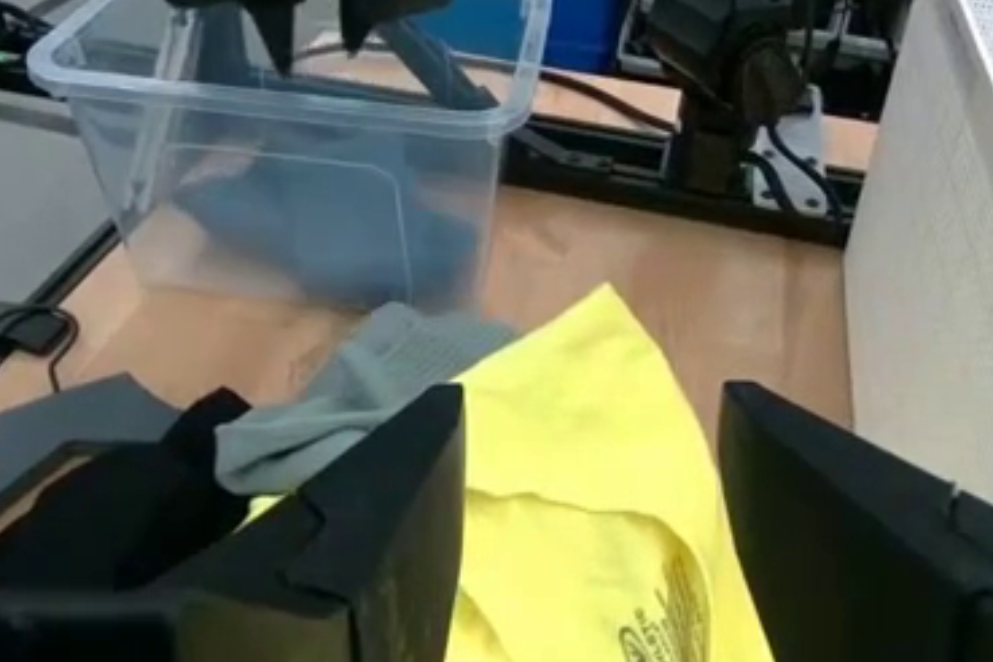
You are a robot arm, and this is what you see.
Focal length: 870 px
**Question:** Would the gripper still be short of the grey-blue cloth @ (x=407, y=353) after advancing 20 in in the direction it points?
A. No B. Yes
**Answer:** A.

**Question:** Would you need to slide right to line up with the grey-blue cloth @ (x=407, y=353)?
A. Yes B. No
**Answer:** B.

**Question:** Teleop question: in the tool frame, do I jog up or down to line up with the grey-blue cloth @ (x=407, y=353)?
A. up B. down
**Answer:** B.

